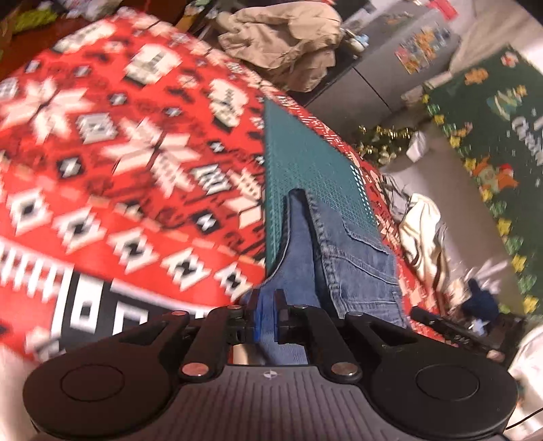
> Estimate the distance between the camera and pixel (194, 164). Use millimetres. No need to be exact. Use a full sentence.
The distance between the lens and pixel (194, 164) is 233 mm.
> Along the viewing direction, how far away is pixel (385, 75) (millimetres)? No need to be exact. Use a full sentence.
The camera is separated from pixel (385, 75) by 1286 mm.
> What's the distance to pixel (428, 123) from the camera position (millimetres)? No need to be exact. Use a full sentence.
In camera coordinates, pixel (428, 123) has a depth of 1271 mm.
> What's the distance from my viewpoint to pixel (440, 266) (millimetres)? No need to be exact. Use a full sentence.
The picture puts pixel (440, 266) at a depth of 524 mm.
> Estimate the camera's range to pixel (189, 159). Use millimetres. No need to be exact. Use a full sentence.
From the lens, pixel (189, 159) is about 232 mm away.
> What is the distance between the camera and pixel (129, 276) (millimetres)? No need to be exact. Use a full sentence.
The scene depth at pixel (129, 276) is 146 mm.
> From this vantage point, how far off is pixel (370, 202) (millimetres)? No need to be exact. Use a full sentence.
Pixel (370, 202) lies at roughly 535 mm from the camera.
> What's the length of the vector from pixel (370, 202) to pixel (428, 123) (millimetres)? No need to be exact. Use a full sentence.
A string stretched from pixel (370, 202) to pixel (428, 123) would measure 1262 mm.
